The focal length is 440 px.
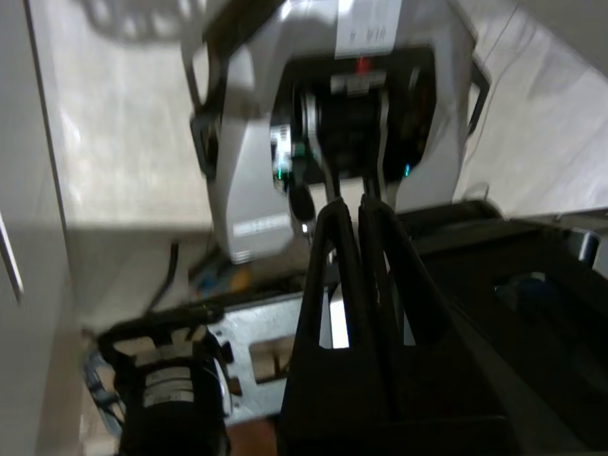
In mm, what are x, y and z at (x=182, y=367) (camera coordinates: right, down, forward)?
(-107, 122, 383)

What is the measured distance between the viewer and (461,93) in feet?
2.66

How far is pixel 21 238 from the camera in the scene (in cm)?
67.7

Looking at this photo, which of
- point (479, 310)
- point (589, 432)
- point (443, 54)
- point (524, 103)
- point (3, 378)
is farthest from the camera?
point (524, 103)

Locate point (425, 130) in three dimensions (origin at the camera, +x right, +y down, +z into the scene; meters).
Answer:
(0.241, -0.197, 0.869)

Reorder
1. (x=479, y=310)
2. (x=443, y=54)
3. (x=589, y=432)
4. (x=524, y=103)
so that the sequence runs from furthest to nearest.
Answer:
(x=524, y=103) > (x=443, y=54) > (x=479, y=310) > (x=589, y=432)

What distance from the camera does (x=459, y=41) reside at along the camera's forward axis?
28.81 inches

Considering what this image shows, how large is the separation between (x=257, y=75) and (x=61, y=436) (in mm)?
910

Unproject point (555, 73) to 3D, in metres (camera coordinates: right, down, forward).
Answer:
(0.712, -0.440, 1.206)

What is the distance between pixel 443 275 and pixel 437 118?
19.98 inches

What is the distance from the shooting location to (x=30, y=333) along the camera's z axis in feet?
2.37

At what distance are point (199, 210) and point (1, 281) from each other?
64.1 centimetres

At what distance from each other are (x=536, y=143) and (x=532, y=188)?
21.3 centimetres

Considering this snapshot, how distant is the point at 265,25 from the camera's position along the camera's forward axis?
651mm

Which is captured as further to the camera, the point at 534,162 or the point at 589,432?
the point at 534,162

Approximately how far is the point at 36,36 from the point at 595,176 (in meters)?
1.76

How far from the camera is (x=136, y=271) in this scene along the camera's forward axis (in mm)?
1313

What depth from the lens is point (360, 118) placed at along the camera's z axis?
0.83m

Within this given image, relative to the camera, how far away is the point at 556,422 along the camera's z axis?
28.3 cm

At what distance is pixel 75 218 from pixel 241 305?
0.89 m

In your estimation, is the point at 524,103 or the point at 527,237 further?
the point at 524,103

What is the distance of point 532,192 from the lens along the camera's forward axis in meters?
1.55

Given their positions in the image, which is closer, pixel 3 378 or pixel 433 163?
pixel 3 378
